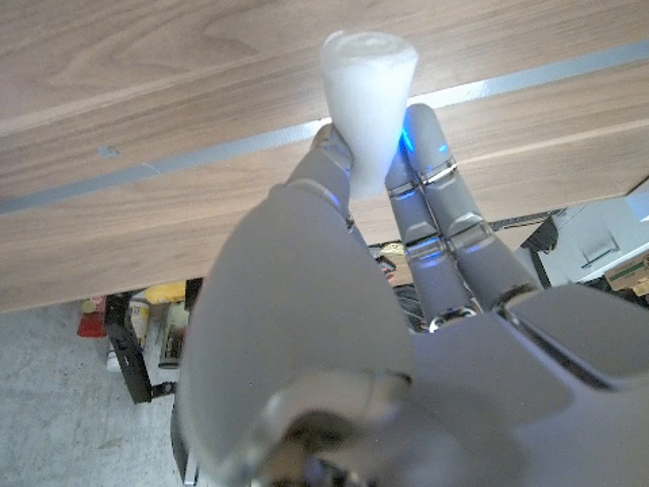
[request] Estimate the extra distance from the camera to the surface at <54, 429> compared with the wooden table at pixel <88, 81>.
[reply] about 525 millimetres
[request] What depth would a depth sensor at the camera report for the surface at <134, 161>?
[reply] about 304 millimetres
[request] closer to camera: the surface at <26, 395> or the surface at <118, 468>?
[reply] the surface at <26, 395>
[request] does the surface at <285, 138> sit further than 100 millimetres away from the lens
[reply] yes
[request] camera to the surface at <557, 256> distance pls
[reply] about 1889 millimetres
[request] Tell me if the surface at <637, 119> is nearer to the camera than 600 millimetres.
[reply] yes
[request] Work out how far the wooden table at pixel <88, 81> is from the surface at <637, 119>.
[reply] about 553 millimetres
